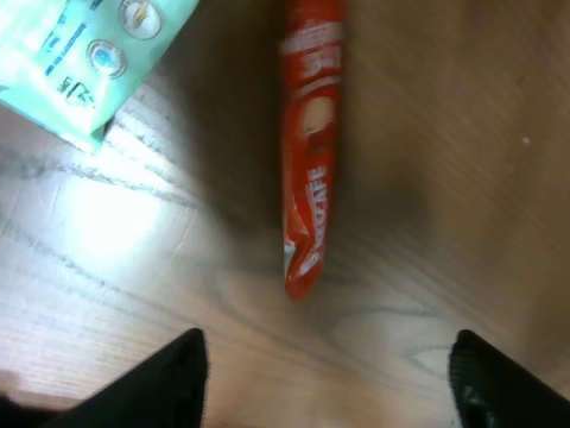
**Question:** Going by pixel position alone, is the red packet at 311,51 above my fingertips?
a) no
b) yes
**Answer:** b

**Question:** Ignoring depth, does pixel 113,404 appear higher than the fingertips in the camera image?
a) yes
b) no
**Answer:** b

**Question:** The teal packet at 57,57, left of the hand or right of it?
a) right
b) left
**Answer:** b

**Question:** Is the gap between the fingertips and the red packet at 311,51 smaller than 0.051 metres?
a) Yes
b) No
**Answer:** b

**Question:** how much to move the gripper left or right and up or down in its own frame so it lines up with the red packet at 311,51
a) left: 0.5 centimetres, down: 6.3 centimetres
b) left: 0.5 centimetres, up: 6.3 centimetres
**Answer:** b

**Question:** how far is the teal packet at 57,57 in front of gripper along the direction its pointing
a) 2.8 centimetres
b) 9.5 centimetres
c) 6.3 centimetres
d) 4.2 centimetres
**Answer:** c

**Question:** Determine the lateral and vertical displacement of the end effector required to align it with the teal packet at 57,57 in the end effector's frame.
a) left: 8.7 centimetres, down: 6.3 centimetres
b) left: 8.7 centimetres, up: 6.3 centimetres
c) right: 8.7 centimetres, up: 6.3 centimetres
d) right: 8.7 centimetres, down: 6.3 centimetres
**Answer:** b

